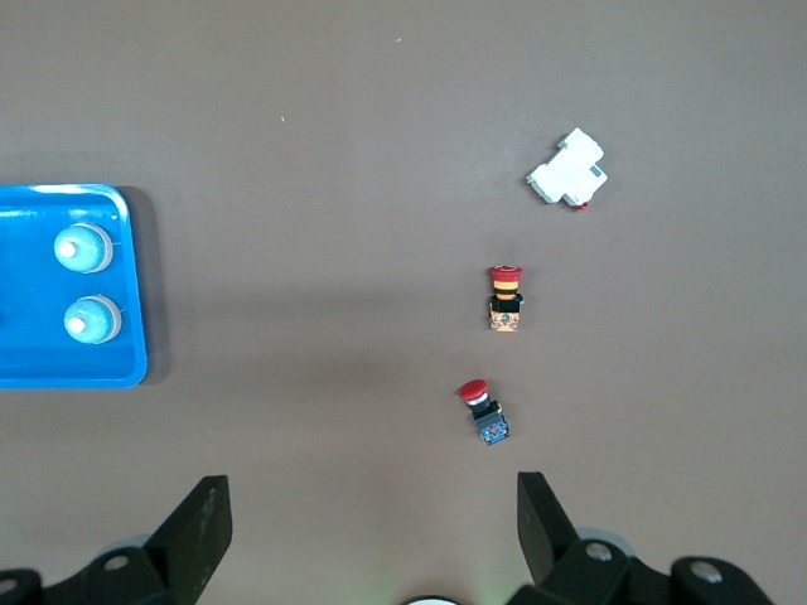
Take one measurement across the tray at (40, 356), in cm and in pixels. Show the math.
Actual size ≈ 26.6 cm
Edge pixels: (73, 184), (73, 387)
Apparent size = 387 - 184 = 203 px
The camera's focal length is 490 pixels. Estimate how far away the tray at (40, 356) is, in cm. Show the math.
Distance = focal length × actual size / apparent size = 490 × 26.6 / 203 = 64.2 cm
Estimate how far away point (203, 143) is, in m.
0.605
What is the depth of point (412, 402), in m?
0.648
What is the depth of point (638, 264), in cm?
59.8
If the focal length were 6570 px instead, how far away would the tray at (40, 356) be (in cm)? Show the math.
Distance = focal length × actual size / apparent size = 6570 × 26.6 / 203 = 860.9 cm
